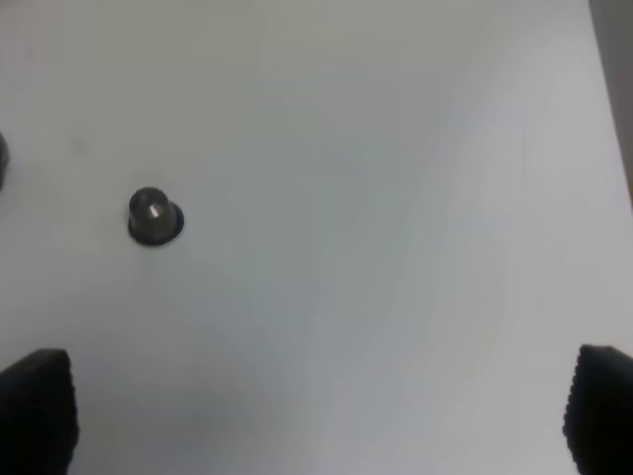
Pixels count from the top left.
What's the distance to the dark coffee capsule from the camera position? 0.374 m
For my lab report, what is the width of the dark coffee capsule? 0.038 m
